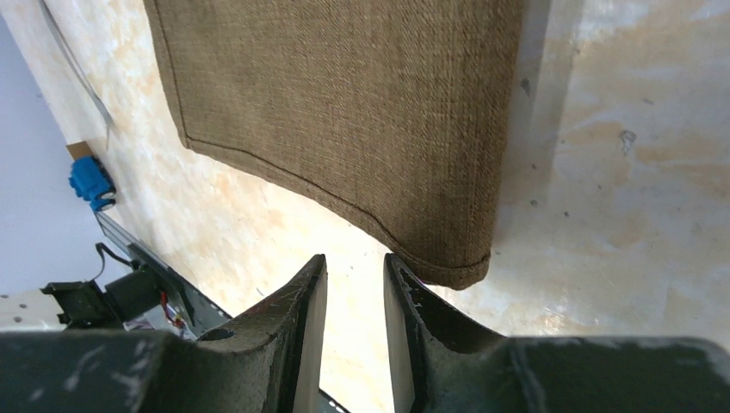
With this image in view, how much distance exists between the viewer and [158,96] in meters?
0.286

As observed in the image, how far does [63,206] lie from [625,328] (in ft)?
2.902

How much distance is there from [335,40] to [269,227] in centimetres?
14.9

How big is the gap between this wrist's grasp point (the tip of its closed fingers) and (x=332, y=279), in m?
0.081

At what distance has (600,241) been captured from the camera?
0.110 m

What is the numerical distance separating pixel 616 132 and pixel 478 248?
0.055 m

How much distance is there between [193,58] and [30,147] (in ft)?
2.101

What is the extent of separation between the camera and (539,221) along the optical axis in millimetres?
120

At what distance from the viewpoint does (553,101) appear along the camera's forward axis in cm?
10.2

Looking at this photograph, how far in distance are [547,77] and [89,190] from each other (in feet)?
1.933

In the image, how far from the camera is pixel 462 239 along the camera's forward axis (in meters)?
0.130

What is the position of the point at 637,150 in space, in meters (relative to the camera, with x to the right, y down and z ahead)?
(0.070, -0.015, 0.094)

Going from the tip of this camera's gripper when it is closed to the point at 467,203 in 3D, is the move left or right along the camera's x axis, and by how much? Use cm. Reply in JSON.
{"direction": "right", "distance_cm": 3.8}

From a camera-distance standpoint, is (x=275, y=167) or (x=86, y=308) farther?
(x=86, y=308)

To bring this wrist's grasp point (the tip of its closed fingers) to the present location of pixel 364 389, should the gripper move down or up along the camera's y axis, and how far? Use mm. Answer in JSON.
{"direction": "down", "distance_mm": 106}

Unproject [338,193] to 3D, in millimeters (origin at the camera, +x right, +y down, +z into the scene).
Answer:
(-13, -7, 177)

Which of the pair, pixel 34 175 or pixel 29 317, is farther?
pixel 34 175

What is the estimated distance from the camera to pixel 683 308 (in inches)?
4.04

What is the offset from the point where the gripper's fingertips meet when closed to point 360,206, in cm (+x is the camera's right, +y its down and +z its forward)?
(0.2, -2.1, 1.9)

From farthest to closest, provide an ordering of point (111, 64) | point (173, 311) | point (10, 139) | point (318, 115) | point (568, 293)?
point (10, 139), point (173, 311), point (111, 64), point (318, 115), point (568, 293)

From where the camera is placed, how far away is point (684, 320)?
0.340ft

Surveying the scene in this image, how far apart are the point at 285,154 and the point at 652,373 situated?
18.2cm

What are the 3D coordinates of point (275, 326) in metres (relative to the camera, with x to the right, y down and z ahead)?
(-0.019, 0.024, 0.077)

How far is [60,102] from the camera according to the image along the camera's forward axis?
535 millimetres

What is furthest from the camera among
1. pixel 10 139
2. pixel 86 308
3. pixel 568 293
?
pixel 10 139

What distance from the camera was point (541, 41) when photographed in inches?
3.87
